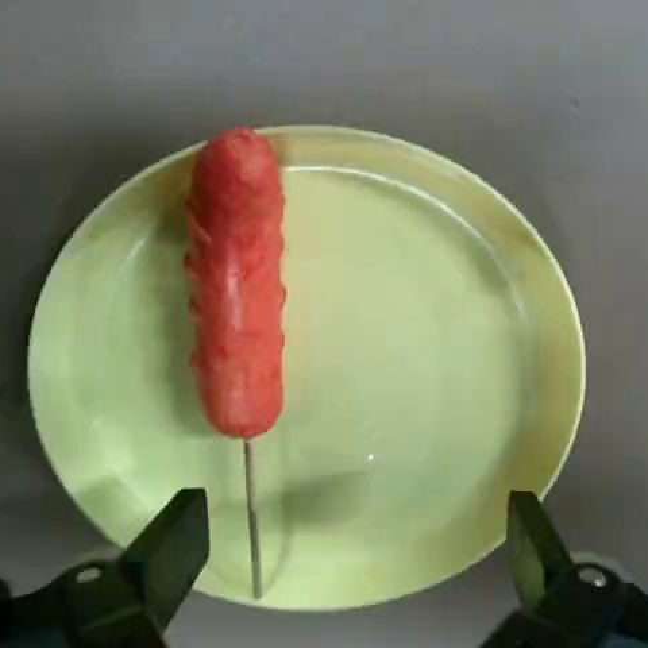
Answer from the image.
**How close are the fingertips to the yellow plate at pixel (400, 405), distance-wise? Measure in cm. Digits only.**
4.8

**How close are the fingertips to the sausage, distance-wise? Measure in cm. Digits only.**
7.3

